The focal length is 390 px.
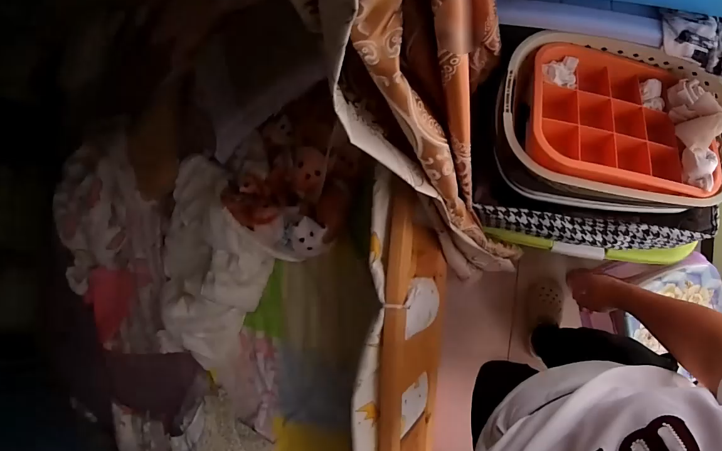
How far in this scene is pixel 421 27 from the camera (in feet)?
1.06

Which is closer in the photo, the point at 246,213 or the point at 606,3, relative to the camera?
the point at 606,3

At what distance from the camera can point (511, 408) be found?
1.287 ft

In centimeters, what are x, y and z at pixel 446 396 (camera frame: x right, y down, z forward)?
(23.7, 51.4, 106.1)

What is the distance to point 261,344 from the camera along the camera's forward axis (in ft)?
2.92

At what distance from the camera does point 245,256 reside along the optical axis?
85.0cm

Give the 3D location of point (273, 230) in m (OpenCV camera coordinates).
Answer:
(-0.183, 0.009, 0.790)

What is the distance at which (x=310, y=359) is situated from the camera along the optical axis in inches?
32.89

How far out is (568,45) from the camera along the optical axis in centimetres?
48.4

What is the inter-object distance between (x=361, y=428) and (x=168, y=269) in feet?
2.29

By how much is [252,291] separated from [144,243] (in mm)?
422

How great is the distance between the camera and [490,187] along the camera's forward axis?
69.3cm

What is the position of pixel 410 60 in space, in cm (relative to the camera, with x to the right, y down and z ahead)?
(4.2, -16.4, 36.0)

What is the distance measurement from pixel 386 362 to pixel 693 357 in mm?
425

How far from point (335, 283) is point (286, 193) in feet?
0.74

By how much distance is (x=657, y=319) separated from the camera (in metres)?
0.35

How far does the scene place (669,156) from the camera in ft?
1.35

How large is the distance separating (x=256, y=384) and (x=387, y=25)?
858mm

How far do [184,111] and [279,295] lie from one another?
2.067 feet
